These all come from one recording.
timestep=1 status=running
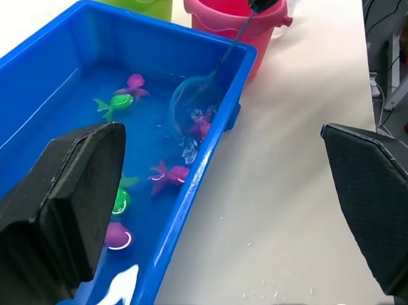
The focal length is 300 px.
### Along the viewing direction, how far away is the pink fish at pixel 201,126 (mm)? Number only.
269

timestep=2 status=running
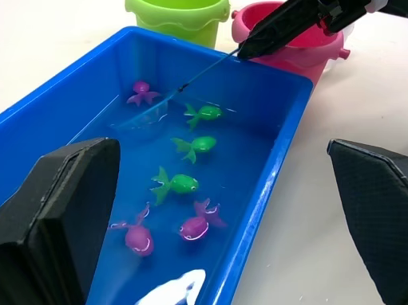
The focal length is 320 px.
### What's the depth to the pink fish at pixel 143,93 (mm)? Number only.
317

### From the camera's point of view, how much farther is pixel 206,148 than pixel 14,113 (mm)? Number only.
62

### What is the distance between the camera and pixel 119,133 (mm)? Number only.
287

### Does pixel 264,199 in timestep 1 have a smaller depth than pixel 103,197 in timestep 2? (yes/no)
No

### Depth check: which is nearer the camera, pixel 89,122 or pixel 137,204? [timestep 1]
pixel 137,204

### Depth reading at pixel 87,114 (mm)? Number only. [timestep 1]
276

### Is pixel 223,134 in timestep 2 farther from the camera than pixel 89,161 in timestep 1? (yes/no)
Yes

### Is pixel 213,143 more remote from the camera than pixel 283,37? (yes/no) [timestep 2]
Yes

